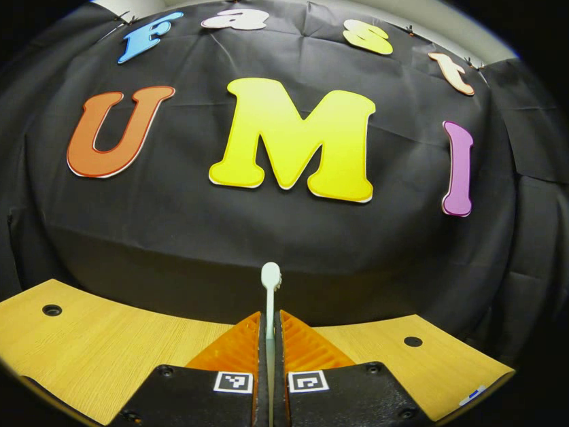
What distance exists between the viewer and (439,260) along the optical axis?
47.9cm

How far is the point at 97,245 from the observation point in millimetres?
325

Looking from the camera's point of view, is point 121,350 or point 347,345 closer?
point 121,350

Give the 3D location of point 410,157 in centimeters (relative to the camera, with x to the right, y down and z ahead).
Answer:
(32.2, -16.5, 47.3)

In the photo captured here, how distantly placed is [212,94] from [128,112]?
21.2 cm

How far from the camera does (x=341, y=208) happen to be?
0.440 meters

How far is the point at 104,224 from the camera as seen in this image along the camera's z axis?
0.332 meters

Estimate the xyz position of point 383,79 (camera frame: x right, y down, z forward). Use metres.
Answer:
(0.296, -0.448, 0.472)

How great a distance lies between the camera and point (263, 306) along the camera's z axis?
397 mm

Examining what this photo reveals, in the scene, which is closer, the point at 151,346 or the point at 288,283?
the point at 151,346

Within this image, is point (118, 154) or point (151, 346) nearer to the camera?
point (151, 346)

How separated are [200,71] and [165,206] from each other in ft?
1.279

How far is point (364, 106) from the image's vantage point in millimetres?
449

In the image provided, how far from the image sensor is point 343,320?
1.449ft

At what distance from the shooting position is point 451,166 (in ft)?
1.478

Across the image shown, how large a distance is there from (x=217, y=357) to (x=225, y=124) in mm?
439

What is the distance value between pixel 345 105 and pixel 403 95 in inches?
9.86

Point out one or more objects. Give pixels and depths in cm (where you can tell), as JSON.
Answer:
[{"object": "desktop", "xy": [97, 348]}, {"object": "white toothbrush", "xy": [270, 277], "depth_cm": 16.4}]
